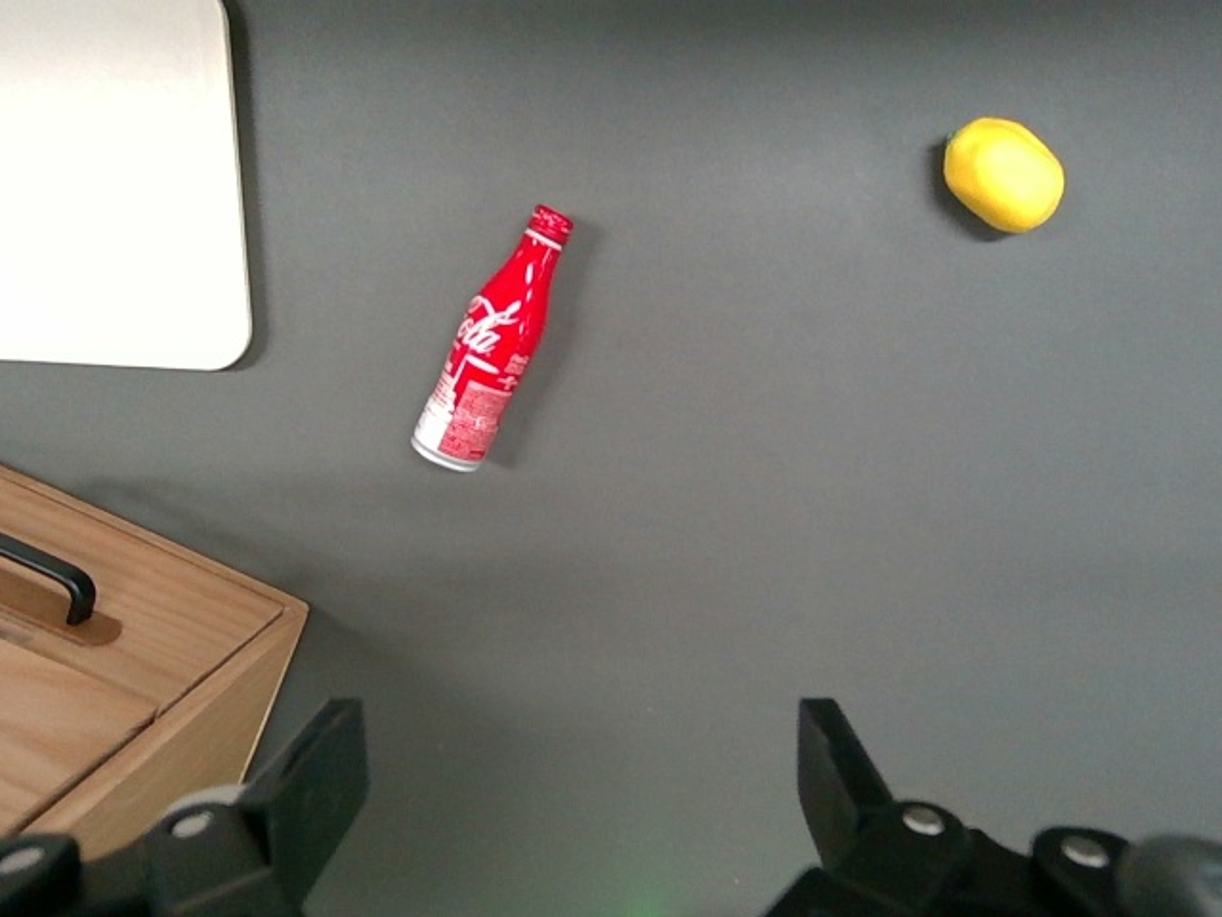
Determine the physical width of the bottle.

5.0 centimetres

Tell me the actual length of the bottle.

18.9 centimetres

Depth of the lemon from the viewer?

45.3 centimetres

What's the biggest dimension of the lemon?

8.1 centimetres

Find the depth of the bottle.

49.0 centimetres

